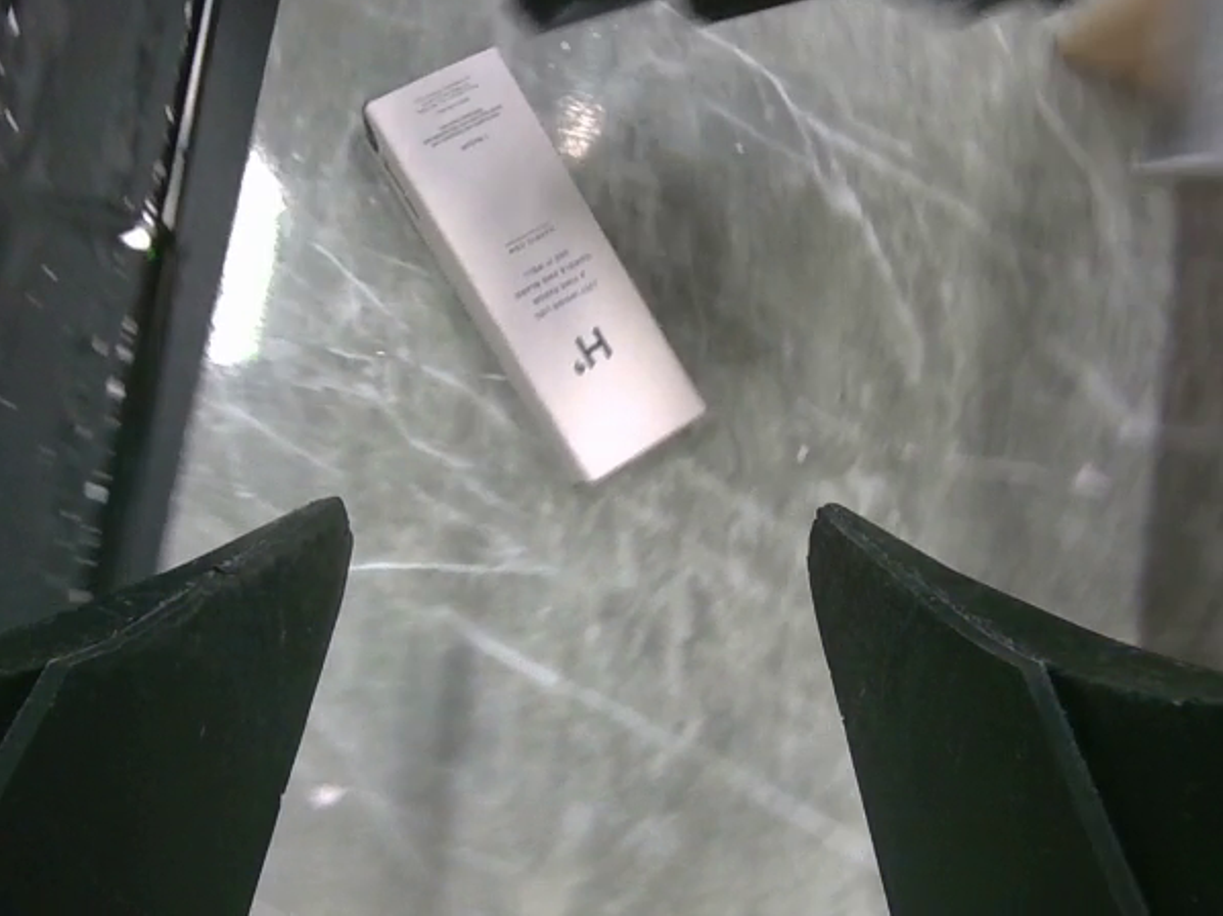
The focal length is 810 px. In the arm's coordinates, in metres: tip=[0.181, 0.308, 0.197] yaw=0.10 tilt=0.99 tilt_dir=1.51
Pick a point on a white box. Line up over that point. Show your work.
White box: pixel (495, 205)
Where the gripper would land: (481, 506)
Error right in the picture ~ 0.000 m
Error up in the picture ~ 0.114 m
Picture right, in the arm's axes = (cos(yaw), sin(yaw)) = (cos(0.10), sin(0.10)) = (0.995, 0.100)
Picture up, in the arm's axes = (-sin(yaw), cos(yaw)) = (-0.100, 0.995)
Move = error right * picture right + error up * picture up = 0.000 * (0.995, 0.100) + 0.114 * (-0.100, 0.995) = (-0.011, 0.113) m
Goal = tip + move = (0.181, 0.308) + (-0.011, 0.113) = (0.170, 0.421) m
Distance to move = sqrt((-0.011)**2 + 0.113**2) = 0.114 m
Lined up before the move (within 0.02 m)? 0.114 >= 0.02, so no
